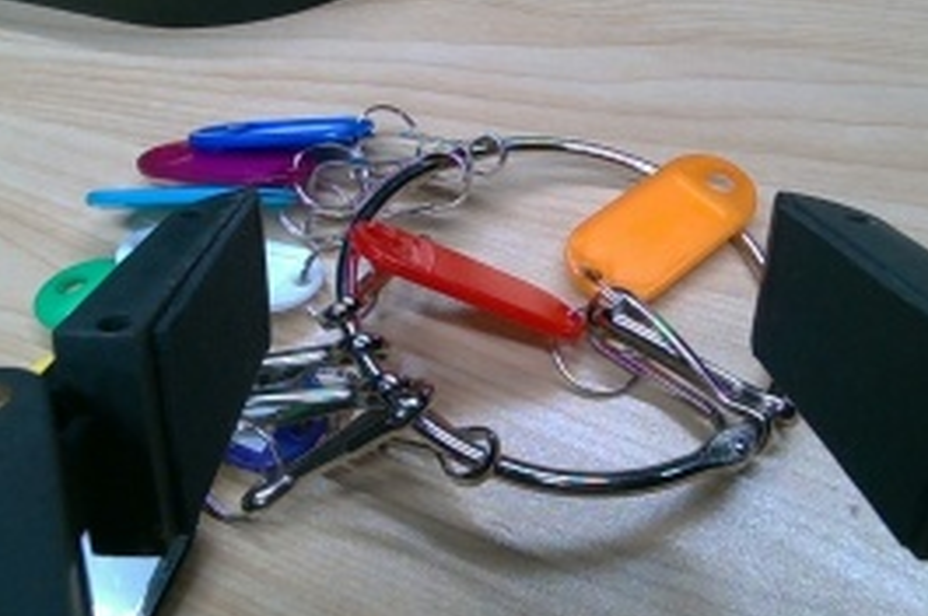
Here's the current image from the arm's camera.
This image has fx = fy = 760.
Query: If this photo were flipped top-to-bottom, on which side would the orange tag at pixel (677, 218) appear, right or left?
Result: right
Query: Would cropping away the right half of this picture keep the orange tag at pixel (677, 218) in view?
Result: no
